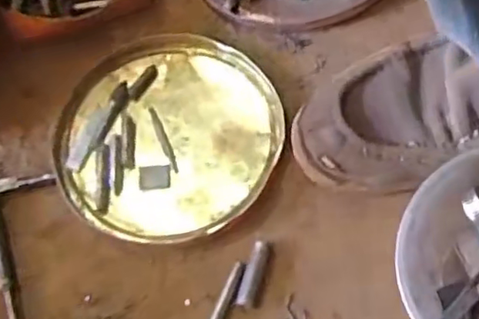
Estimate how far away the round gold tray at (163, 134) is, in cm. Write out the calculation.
Endpoints: (52, 139), (285, 139)
True span ≈ 19.6 cm
Span in pixels = 285 − 52 = 233 px
Focal length ≈ 580 px
Distance = focal length × true span / span in pixels = 580 × 19.6 / 233 = 48.8 cm
